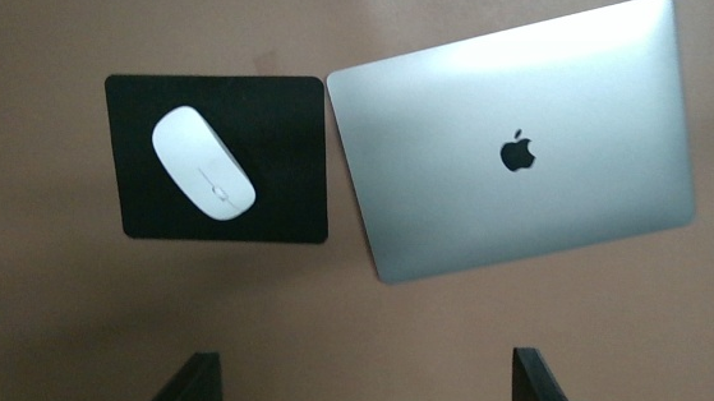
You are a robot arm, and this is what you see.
Next: overall length of the laptop. In centimeters, please. Leave out the unit. 30.5
In the real world, how wide is the laptop? In centimeters, please. Leave out the unit. 21.1
The laptop — depth? In centimeters, please. Leave out the unit. 45.0
